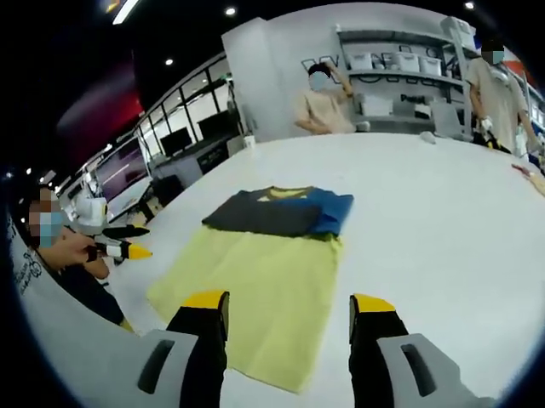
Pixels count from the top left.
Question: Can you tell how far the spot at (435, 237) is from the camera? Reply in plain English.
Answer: 24.2 cm.

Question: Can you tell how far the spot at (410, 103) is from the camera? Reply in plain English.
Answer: 170.6 cm.

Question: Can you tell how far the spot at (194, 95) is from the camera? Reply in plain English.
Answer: 318.5 cm.

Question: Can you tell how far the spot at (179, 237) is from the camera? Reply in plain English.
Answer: 45.0 cm.

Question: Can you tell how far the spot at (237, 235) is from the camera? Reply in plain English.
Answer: 39.0 cm.

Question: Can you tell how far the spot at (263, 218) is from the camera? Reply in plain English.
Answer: 41.5 cm.

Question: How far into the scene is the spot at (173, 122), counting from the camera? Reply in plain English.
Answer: Somewhere near 373.8 cm.

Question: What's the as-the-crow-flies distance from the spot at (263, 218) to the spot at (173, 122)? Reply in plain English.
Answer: Around 499.3 cm.

